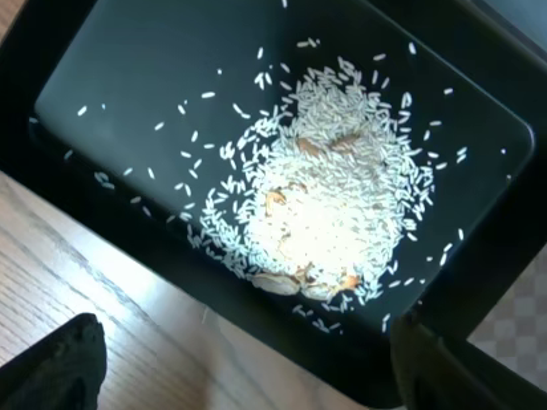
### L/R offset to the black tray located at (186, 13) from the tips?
left by 3.1 cm

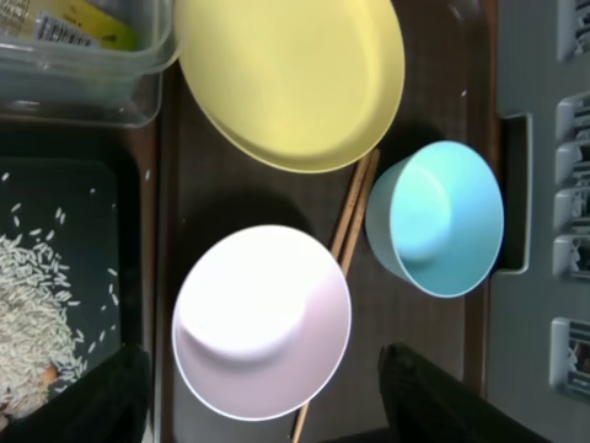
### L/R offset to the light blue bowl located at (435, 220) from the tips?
right by 15.6 cm

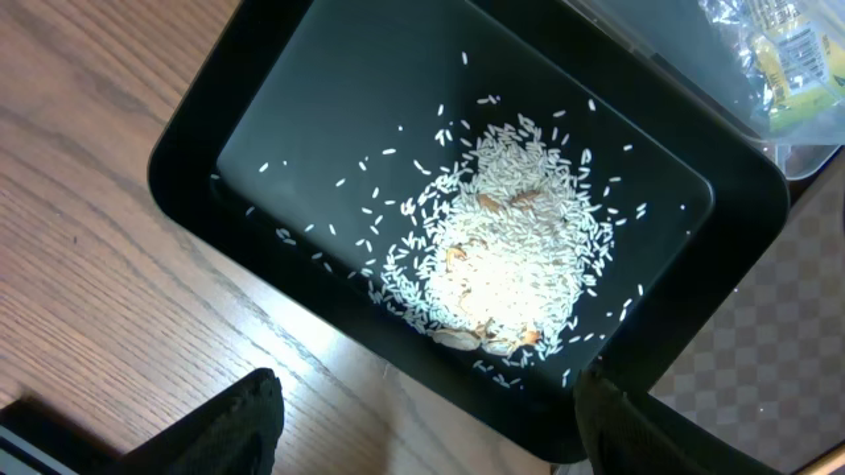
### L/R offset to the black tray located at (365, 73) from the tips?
left by 3.3 cm

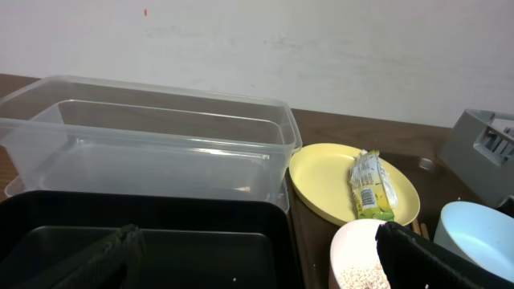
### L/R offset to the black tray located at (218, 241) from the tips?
left by 4.3 cm

